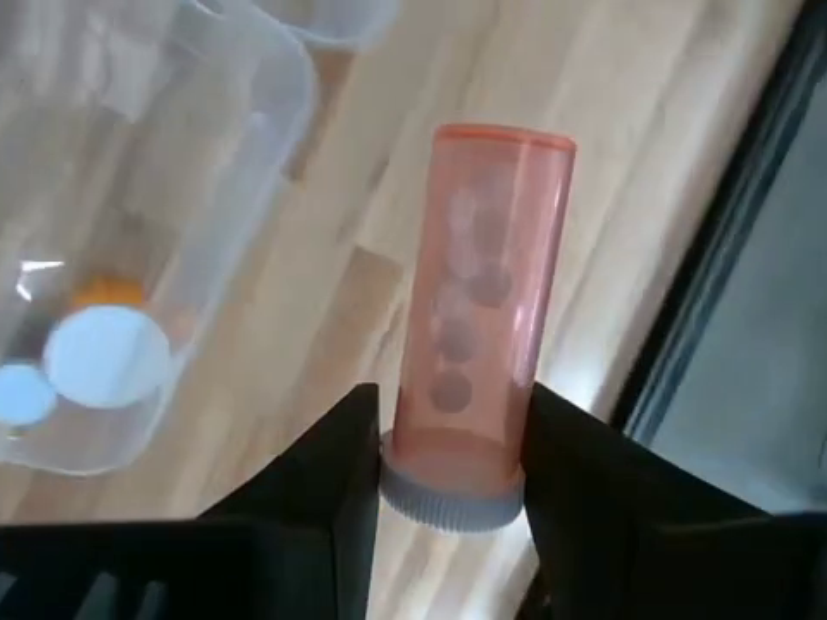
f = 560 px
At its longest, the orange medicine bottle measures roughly 0.063 m.
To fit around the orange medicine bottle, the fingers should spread 0.021 m.
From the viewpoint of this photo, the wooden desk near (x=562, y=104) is 0.370 m away.
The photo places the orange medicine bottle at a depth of 0.086 m.
